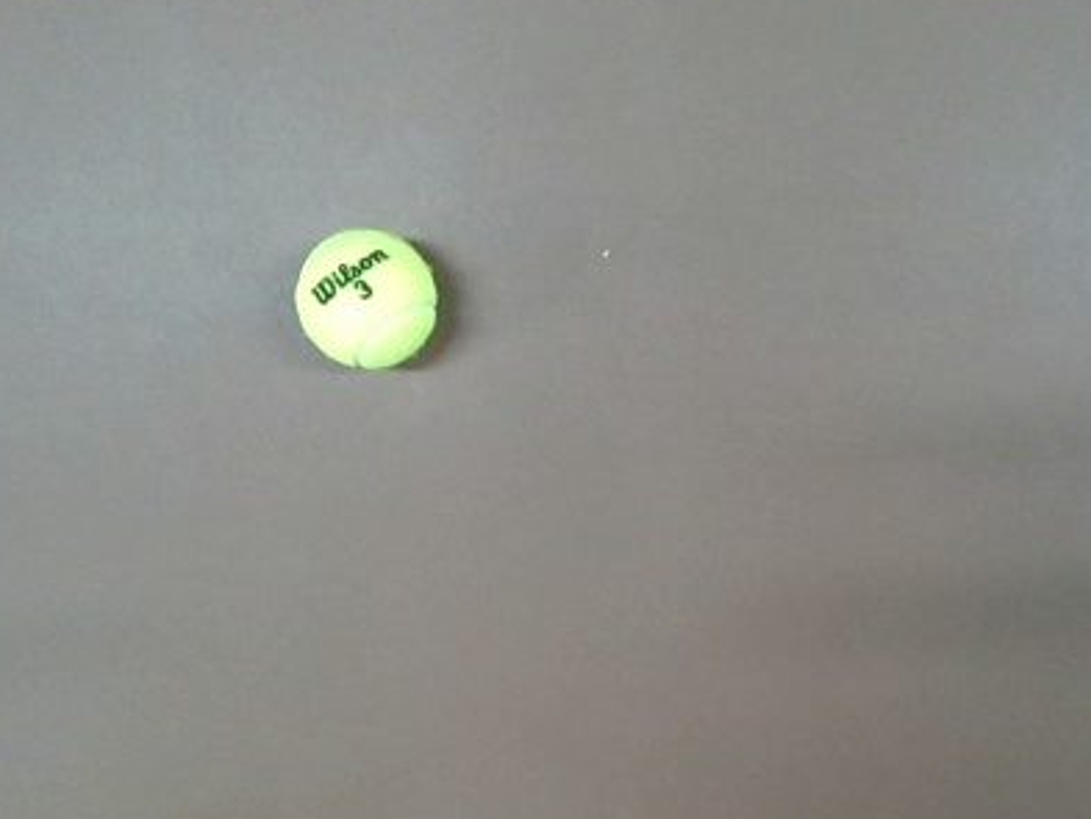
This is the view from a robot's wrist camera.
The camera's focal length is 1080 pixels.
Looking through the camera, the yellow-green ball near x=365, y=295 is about 0.520 meters away.
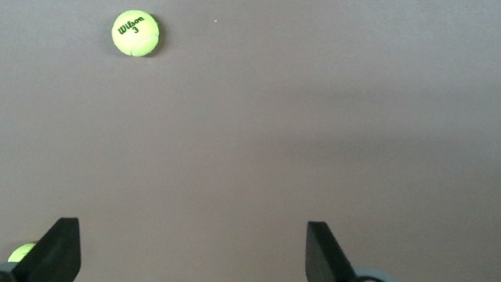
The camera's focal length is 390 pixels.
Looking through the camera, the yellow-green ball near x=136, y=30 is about 0.558 meters away.
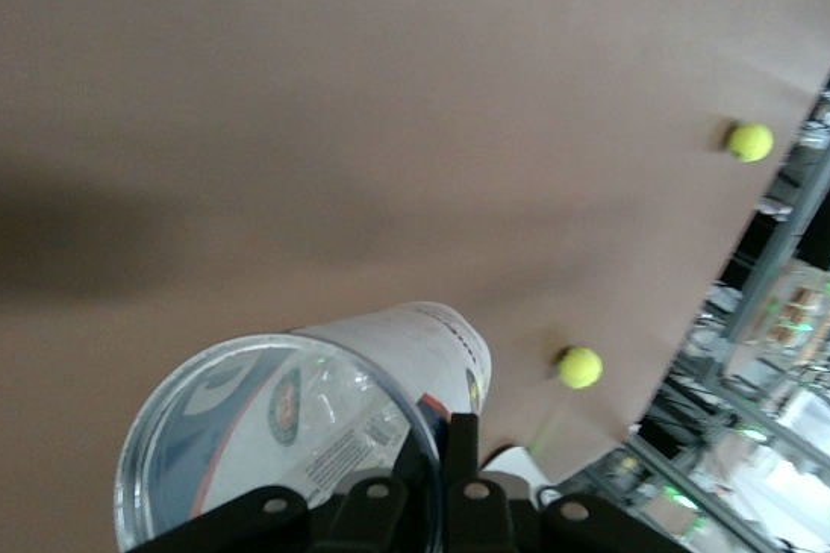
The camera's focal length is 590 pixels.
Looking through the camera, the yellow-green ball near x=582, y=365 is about 0.968 meters away.
